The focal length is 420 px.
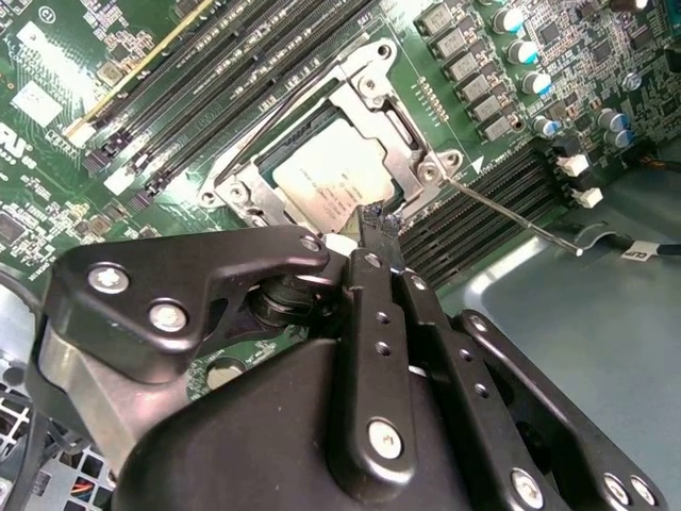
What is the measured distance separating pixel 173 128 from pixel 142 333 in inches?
4.75

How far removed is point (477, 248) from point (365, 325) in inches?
5.47

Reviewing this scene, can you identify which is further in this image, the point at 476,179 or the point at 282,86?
the point at 476,179

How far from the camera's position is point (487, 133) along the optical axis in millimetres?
178

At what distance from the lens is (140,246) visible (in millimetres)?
83

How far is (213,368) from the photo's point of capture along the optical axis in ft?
0.725

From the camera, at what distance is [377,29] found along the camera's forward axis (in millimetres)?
159

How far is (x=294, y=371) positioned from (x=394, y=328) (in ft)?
0.089

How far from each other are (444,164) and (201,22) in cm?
11.1

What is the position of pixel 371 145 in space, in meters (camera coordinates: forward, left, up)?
(0.174, -0.014, 0.044)

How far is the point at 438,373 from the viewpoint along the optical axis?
0.091 m

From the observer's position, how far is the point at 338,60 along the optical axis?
0.161m

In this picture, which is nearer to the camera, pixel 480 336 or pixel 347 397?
pixel 347 397

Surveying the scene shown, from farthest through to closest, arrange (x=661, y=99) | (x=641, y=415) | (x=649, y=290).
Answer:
(x=661, y=99) → (x=649, y=290) → (x=641, y=415)

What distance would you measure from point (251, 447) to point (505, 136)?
173mm

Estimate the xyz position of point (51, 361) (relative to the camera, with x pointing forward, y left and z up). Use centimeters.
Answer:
(7.2, 4.9, -1.9)

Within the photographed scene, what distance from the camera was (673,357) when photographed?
0.145 meters

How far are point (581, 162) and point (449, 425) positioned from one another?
146 mm

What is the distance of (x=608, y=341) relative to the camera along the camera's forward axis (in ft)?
0.532

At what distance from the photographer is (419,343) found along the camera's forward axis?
0.103 m

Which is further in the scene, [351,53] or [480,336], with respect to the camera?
[351,53]

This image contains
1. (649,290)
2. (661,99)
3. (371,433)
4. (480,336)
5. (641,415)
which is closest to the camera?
(371,433)

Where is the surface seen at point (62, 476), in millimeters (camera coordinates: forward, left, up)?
(220, 146, -118)
